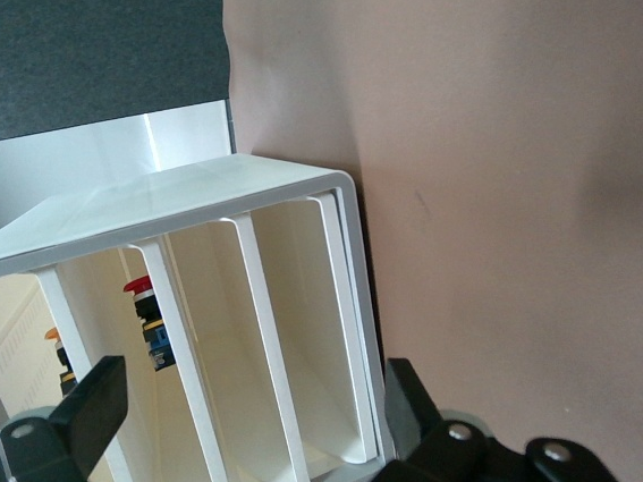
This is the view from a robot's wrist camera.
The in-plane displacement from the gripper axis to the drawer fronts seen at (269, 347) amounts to 0.001 metres to the left and 0.056 metres down.
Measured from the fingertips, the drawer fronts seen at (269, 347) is 0.182 metres away.
